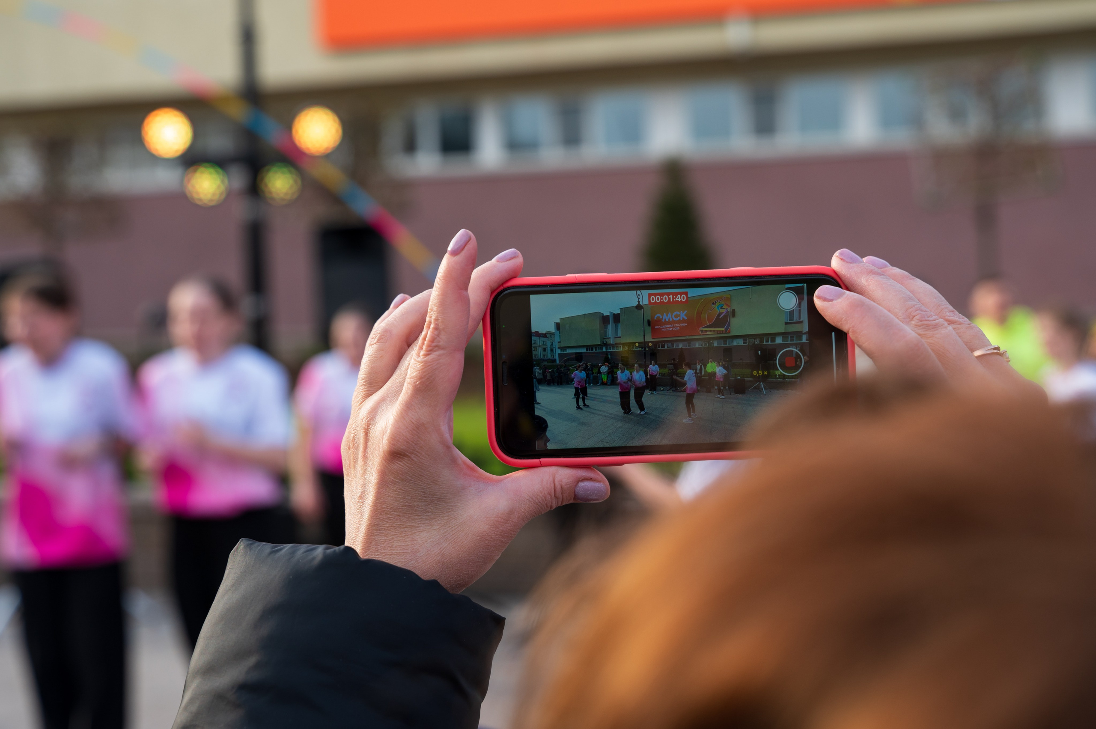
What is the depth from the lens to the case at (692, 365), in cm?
65.8
